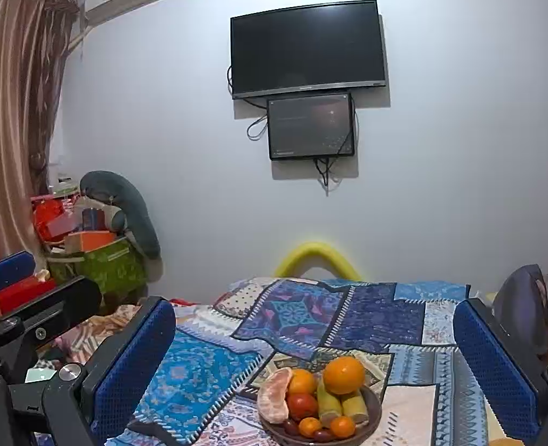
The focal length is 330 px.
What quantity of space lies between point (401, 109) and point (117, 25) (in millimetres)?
1808

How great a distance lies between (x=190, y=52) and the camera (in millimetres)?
1608

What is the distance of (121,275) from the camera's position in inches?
64.84

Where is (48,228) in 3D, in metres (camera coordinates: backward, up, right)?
(-1.488, -0.043, -1.214)

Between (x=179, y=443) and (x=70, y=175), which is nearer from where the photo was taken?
(x=179, y=443)

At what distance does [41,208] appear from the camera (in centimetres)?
157.0

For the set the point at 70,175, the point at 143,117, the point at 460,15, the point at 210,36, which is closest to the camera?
the point at 460,15

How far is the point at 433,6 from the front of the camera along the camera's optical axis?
1233mm

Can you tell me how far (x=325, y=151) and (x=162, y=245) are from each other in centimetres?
105.6

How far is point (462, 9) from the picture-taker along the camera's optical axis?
1.192 meters

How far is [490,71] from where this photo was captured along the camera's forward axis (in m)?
1.223

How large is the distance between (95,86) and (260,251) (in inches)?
58.94

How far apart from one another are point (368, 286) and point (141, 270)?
141.1 centimetres

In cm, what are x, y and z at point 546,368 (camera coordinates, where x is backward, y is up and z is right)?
(-6.4, -4.3, 7.5)

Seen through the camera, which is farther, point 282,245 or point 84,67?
point 84,67

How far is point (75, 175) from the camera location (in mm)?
1941

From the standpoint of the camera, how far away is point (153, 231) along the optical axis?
5.735ft
